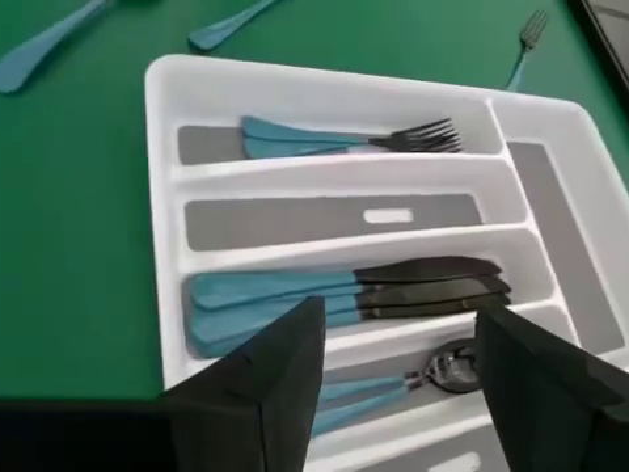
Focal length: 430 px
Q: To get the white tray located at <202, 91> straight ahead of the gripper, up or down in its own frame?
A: It's up.
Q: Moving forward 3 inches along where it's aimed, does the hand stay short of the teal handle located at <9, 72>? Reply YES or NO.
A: YES.
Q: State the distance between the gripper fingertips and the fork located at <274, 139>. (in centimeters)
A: 22.2 centimeters, roughly.
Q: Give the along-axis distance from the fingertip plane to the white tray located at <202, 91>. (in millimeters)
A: 186 millimeters along the approach axis.
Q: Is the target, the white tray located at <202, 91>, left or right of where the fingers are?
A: For the white tray located at <202, 91>, it's left.
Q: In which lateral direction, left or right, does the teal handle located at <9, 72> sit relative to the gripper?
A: Should be left.
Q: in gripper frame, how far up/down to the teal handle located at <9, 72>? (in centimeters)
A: Move the gripper 6.0 centimeters up.
